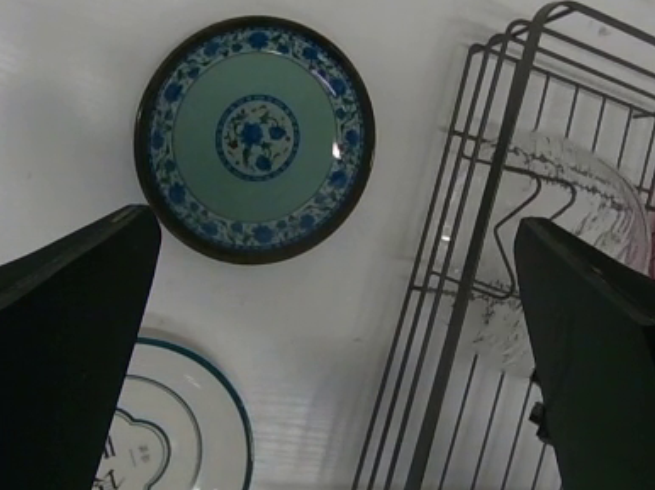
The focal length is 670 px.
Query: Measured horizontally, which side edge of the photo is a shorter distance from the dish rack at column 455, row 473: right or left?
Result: Right
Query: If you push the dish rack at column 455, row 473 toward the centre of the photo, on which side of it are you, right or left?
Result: Right
